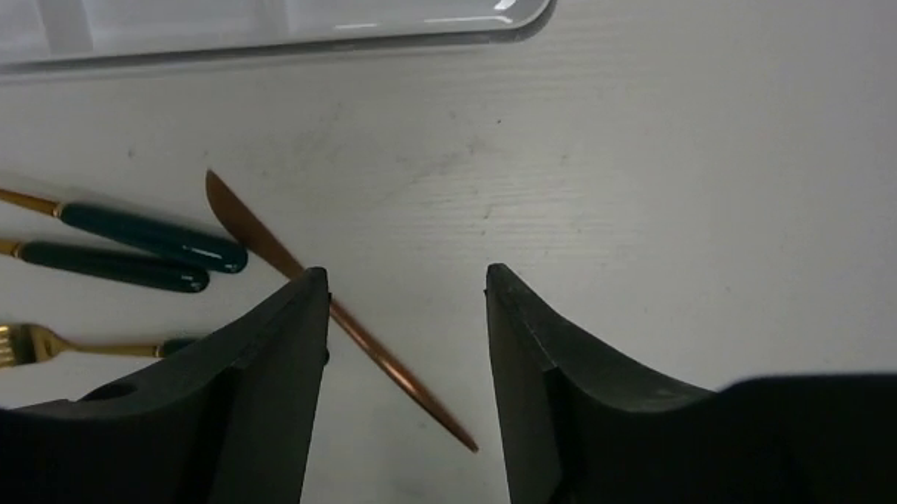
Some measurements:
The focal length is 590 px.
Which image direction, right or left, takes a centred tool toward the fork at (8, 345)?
Left
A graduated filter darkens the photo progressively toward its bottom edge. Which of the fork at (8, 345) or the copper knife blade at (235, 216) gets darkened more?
The fork
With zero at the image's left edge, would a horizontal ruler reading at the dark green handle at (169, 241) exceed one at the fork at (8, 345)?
Yes
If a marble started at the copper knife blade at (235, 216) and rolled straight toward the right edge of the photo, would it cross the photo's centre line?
Yes
